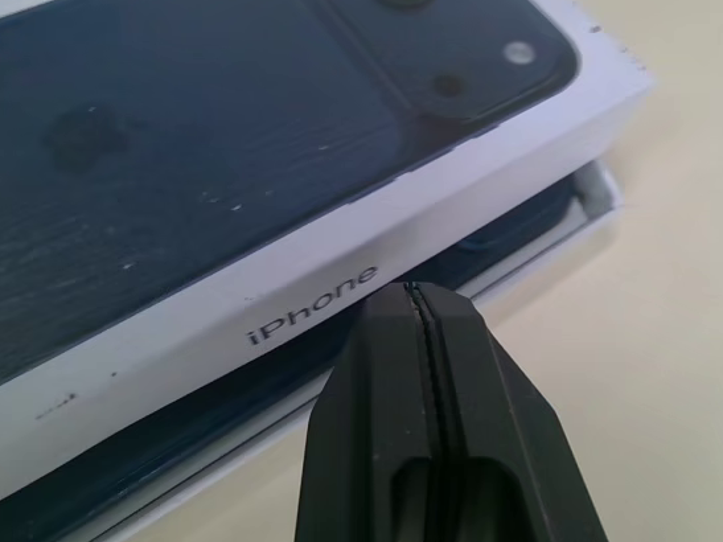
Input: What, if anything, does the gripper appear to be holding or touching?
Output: Possibly the edge of a box.
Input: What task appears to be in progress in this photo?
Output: The gripper appears to be opening or closing a partly open box.
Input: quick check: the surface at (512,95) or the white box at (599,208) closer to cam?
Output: The surface at (512,95).
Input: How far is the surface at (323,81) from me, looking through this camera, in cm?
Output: 10.8 cm.
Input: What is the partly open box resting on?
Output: The box is resting on a pale, cream-coloured surface.
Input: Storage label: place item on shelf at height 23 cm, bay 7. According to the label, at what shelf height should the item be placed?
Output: The item should be placed on the shelf at a height of 23 cm.
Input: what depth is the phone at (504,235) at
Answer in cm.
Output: 13.6 cm.
